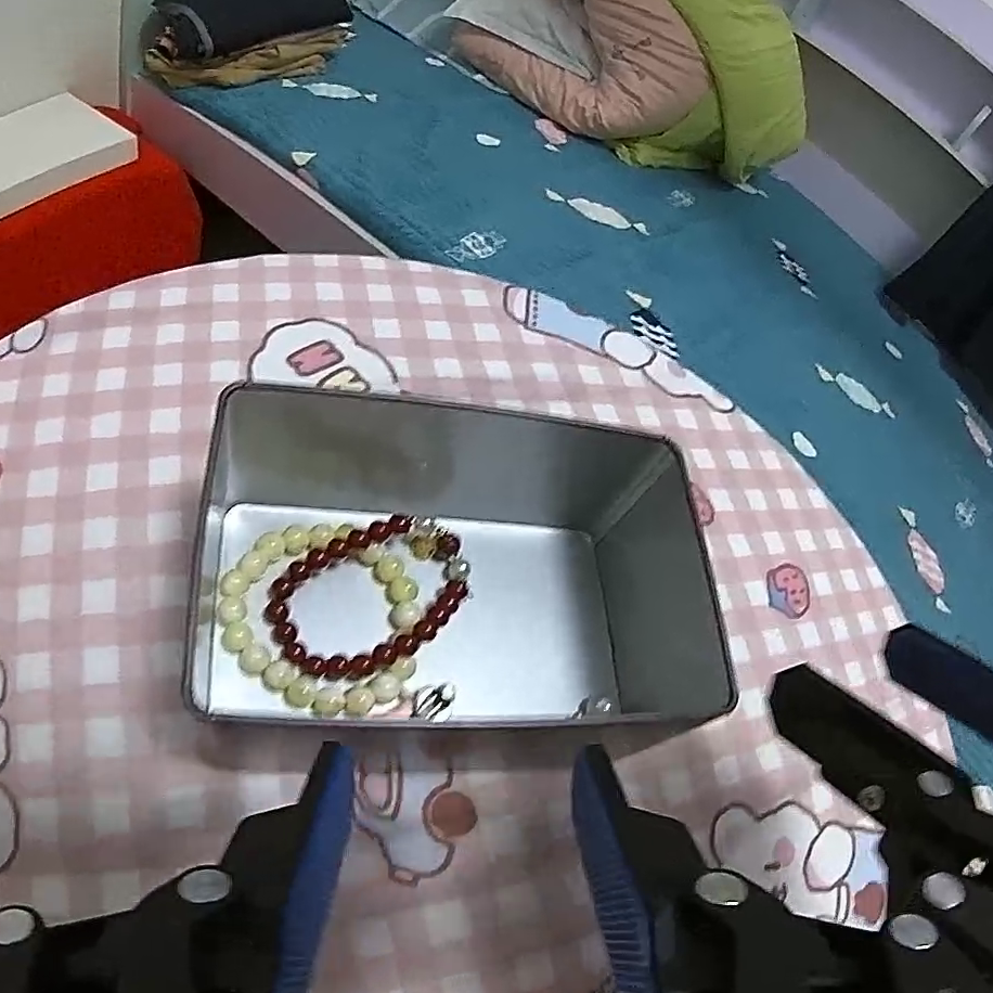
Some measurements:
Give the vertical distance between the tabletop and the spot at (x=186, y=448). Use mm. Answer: 0 millimetres
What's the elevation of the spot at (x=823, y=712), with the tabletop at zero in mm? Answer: 110 millimetres
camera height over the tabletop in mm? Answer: 209 millimetres
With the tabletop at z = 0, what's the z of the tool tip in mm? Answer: 81 millimetres
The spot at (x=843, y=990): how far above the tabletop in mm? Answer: 153 millimetres
